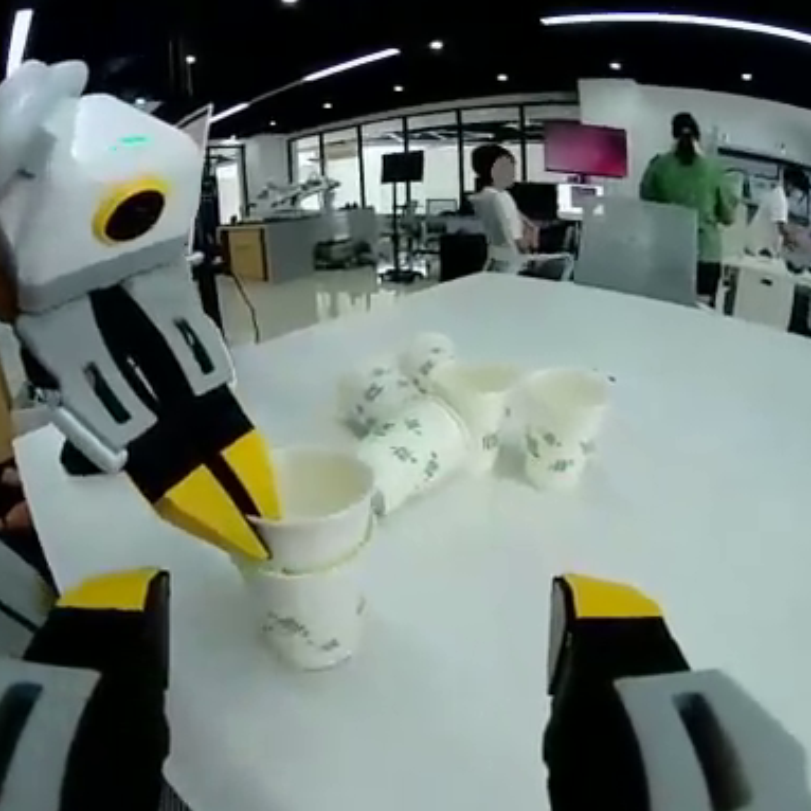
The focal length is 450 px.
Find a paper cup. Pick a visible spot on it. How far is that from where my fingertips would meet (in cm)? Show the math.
Where the fingertips would meet: pixel (393, 545), depth ≈ 12.8 cm
Paper cup: pixel (411, 454), depth ≈ 30.9 cm
Ahead = object depth − fingertip depth = 30.9 − 12.8 = 18.1 cm
Right of the fingertips ≈ 2.8 cm
Down from the fingertips ≈ 0.9 cm
Total distance = √(ahead² + right² + down²) = √(18.1² + 2.8² + 0.9²) = 18.3 cm
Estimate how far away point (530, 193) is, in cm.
411.2
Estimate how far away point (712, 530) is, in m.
0.250
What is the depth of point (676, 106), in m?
3.233
